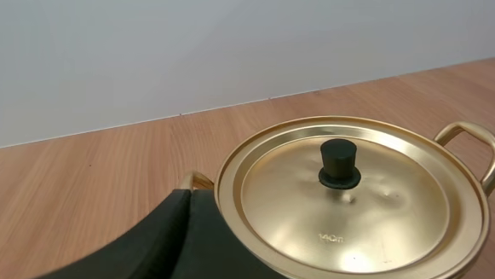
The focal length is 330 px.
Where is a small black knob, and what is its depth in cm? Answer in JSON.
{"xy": [340, 164], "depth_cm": 20.2}
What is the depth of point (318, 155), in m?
0.24
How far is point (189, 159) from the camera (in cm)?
38.9
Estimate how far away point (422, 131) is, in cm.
37.9
